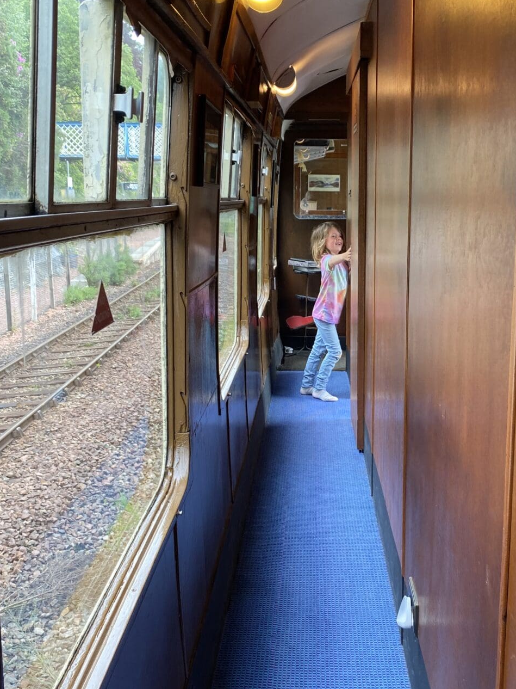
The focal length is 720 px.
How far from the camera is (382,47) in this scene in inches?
163

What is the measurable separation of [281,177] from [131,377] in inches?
289

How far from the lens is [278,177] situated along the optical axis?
8.88 m

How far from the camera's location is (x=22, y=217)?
1.31m

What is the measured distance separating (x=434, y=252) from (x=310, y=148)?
7.39 m

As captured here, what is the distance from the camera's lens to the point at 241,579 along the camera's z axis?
13.0 ft

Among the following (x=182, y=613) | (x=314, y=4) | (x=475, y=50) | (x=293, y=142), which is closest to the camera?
(x=475, y=50)

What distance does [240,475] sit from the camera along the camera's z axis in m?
4.48

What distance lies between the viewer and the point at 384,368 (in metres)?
3.98

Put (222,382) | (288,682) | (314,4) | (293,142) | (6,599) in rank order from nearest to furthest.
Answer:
(6,599)
(288,682)
(222,382)
(314,4)
(293,142)

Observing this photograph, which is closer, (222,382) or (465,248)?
(465,248)

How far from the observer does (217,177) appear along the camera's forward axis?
11.0 feet

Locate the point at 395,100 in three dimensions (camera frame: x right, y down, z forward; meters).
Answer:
(0.66, -1.16, 3.45)

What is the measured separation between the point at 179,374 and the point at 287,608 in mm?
1554

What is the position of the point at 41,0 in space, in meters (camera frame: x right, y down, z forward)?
(-0.42, -0.66, 1.45)

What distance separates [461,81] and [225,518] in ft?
8.51

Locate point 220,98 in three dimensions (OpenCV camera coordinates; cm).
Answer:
(-17, -113, 340)

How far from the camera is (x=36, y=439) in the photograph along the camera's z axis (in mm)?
1591

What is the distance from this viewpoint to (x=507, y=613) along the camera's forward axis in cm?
140

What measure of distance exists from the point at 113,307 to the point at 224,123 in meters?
2.05

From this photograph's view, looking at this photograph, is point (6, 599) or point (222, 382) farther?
point (222, 382)

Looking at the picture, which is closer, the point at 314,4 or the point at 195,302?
the point at 195,302

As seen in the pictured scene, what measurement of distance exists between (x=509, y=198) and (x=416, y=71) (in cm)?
151
